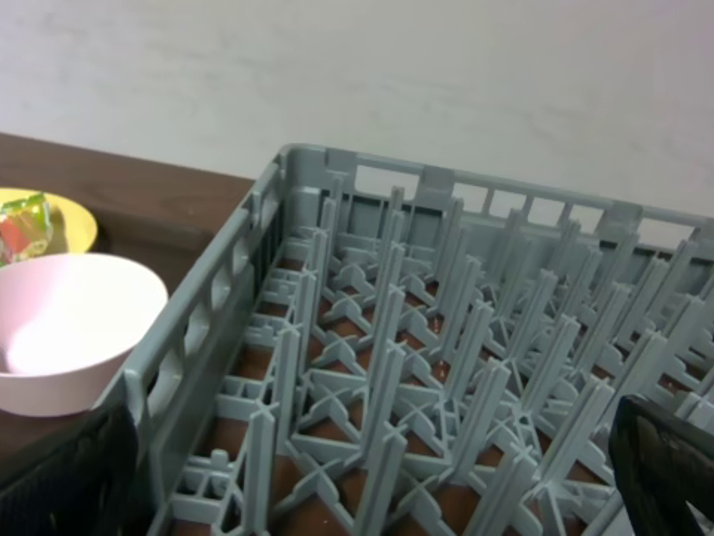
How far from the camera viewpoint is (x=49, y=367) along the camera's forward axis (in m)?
0.310

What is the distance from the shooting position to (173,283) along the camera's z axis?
1.328ft

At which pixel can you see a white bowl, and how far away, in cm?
(48,335), 32.4 cm

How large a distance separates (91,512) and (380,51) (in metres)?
0.530

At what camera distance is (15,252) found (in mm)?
403

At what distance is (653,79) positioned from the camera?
0.518 metres

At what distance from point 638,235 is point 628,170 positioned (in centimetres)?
13.1

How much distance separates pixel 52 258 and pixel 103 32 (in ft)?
1.150

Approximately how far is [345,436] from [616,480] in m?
0.218

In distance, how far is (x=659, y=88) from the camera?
1.711ft

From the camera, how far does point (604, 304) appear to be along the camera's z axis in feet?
1.129

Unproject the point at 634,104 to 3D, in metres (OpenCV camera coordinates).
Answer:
(0.311, -0.182, 0.532)

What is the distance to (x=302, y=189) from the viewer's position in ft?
1.565

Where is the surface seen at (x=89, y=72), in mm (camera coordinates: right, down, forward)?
(-315, -231, 568)

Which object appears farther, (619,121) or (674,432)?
(619,121)

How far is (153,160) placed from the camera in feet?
2.023

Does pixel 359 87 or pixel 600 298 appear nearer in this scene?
pixel 600 298

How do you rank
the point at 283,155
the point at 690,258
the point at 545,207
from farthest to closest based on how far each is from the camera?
the point at 545,207 → the point at 690,258 → the point at 283,155
